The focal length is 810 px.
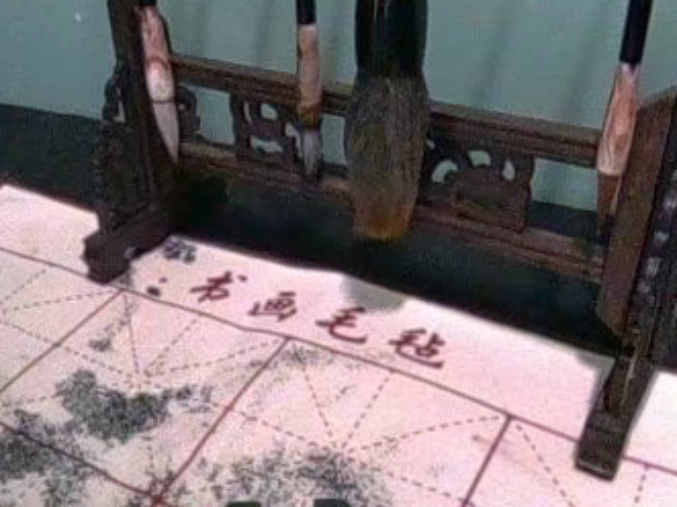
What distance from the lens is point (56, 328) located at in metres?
0.38

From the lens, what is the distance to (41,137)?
553 millimetres

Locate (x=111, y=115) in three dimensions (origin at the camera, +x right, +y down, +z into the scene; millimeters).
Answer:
(-110, -67, 384)

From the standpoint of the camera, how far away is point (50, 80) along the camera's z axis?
581 millimetres

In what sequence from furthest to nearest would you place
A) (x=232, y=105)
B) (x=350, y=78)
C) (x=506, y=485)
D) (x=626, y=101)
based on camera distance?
(x=350, y=78), (x=232, y=105), (x=506, y=485), (x=626, y=101)

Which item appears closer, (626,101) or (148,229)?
(626,101)

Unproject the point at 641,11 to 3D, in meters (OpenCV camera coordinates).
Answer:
(0.089, -0.071, 0.249)

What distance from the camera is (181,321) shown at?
14.91 inches

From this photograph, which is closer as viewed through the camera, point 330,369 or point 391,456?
point 391,456

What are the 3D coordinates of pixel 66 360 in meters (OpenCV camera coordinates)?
(-0.125, 0.049, 0.359)

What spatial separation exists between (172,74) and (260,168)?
2.39 inches

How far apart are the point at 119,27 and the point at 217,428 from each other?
19.3cm

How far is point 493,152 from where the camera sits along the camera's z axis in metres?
0.31

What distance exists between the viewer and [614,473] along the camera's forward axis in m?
0.29

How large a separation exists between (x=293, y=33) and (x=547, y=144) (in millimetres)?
229

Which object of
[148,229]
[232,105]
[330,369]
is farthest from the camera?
[148,229]

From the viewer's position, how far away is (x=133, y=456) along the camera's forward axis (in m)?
0.31

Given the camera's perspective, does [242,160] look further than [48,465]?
Yes

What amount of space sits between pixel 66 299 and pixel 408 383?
0.587ft

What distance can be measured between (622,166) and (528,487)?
11.6 cm

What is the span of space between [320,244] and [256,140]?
0.07 m

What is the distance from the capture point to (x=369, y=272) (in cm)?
40.2

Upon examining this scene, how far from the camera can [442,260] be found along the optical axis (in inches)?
16.00
